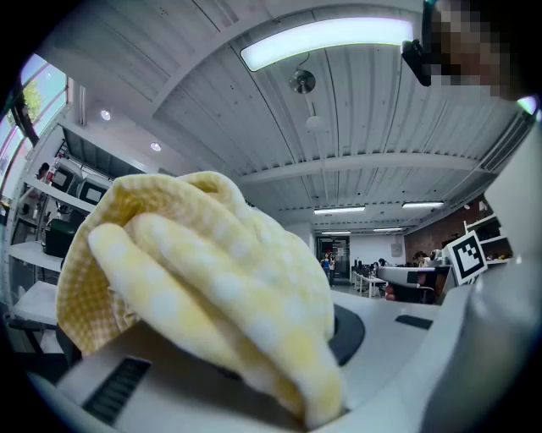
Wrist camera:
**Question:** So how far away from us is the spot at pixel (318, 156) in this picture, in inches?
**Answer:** About 73.9 inches.

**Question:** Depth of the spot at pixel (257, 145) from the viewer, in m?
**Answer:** That's 1.788 metres.

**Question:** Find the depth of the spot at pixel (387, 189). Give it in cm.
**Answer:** It's roughly 237.6 centimetres from the lens.

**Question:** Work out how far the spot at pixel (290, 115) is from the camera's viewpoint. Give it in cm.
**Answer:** Close to 127.5 centimetres.

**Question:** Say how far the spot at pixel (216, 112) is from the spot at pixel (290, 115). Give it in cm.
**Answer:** I'd say 91.8 centimetres.

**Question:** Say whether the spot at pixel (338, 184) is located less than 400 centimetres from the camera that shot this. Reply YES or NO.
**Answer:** YES

